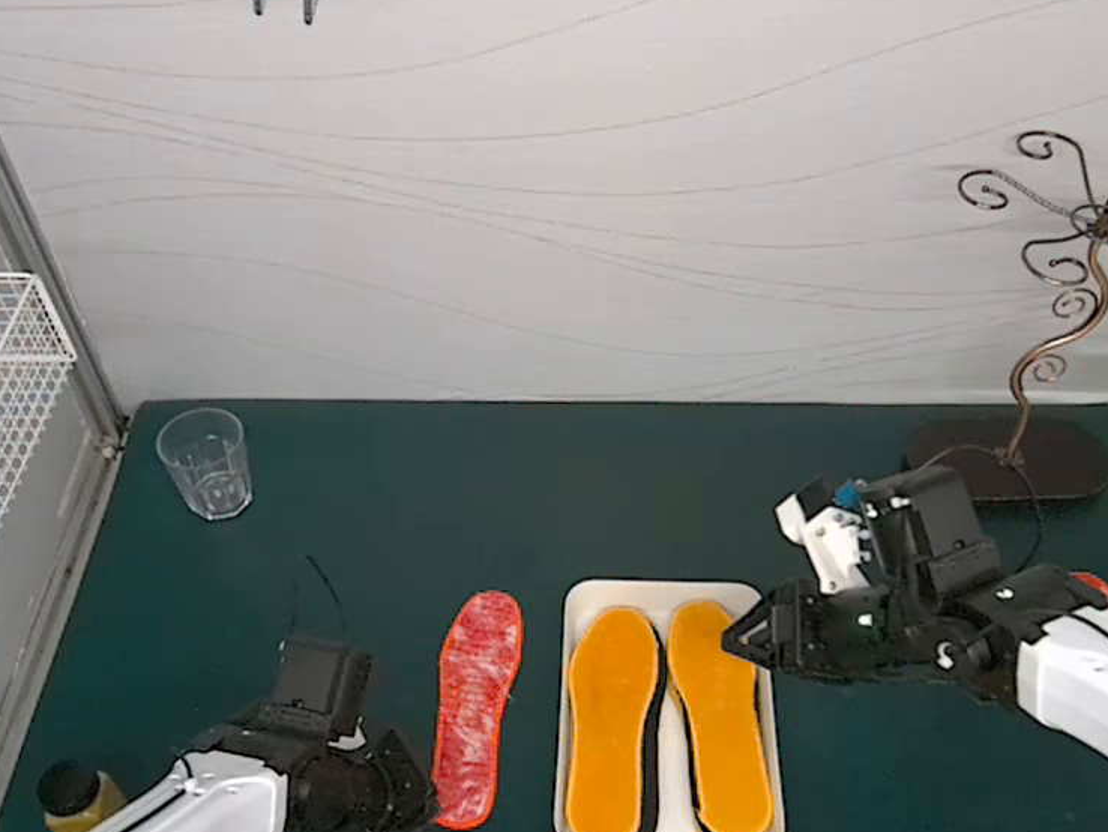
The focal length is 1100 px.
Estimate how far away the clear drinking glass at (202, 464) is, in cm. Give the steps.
True span ≈ 12.0 cm
Opposite edges: (197, 406), (207, 521)
Span in the image = √((207 - 197)² + (521 - 406)²) = 115 px
Distance from the camera = focal length · true span / span in the image = 1100 · 12.0 / 115 = 114.8 cm
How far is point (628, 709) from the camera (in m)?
0.976
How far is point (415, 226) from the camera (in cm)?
109.2
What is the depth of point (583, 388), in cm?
127.1
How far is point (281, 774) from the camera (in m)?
0.639
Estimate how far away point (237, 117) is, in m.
1.012
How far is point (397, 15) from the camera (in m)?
0.928
